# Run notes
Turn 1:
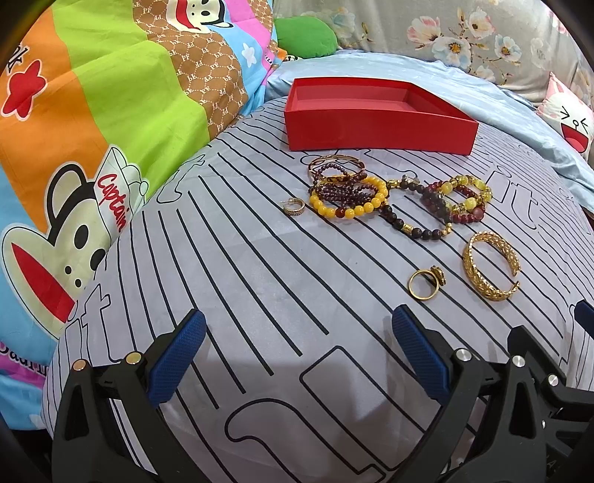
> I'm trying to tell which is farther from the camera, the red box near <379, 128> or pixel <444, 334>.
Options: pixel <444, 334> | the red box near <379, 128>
the red box near <379, 128>
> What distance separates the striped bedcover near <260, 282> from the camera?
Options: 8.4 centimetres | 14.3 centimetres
14.3 centimetres
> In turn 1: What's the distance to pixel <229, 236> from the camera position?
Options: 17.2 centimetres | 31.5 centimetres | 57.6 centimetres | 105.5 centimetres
17.2 centimetres
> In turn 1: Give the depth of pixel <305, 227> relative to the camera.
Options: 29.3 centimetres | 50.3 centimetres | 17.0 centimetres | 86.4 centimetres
17.0 centimetres
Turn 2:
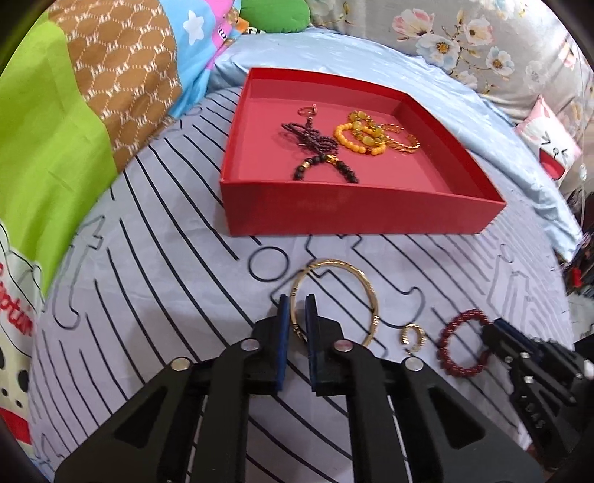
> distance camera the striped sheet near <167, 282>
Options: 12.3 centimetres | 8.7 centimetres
12.3 centimetres
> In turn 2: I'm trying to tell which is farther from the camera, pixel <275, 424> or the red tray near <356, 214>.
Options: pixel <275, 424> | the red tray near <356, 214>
the red tray near <356, 214>
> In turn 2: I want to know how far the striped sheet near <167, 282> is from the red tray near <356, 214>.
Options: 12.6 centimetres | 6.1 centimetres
12.6 centimetres
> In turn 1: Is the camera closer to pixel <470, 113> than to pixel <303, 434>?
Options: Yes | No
No
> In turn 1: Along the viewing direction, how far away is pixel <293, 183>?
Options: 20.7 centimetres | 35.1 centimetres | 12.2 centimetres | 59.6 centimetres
20.7 centimetres
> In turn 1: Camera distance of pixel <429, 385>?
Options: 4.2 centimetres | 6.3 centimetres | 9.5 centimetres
6.3 centimetres
